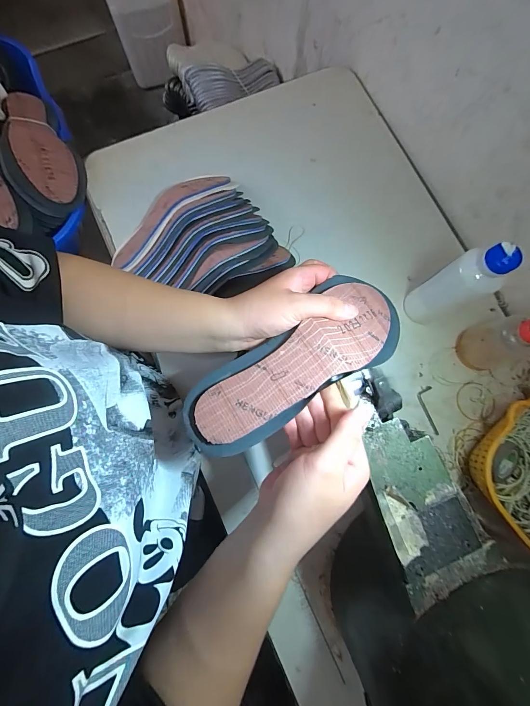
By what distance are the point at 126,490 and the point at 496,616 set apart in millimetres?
276

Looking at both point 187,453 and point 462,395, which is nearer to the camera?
point 187,453

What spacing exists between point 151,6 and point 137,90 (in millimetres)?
342

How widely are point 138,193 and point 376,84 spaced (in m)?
0.43

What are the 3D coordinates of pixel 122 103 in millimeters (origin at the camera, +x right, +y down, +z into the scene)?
(-683, -1199, 1506)

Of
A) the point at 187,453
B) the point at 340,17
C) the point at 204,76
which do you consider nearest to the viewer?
the point at 187,453

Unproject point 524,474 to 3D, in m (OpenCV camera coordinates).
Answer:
(0.328, 0.153, 0.396)

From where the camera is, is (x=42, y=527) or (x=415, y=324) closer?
(x=42, y=527)

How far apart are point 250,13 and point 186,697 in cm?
120.6

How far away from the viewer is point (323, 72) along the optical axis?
566 millimetres

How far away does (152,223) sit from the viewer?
1.586ft

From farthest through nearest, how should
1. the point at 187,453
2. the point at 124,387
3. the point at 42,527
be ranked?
the point at 187,453 → the point at 124,387 → the point at 42,527

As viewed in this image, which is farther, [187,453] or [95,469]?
[187,453]

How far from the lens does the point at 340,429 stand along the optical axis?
0.779 ft

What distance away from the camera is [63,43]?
4.483ft

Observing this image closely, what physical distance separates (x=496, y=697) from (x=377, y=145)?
66.1 cm

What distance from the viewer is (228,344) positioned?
30.9 cm

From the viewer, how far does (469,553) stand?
25.9cm

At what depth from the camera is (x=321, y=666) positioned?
0.40 metres

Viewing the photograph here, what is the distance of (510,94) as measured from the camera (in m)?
0.36

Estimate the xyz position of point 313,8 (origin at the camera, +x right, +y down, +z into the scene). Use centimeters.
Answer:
(9.3, -65.8, 59.9)

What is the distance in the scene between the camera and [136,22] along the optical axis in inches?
48.27

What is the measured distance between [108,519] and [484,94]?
593mm
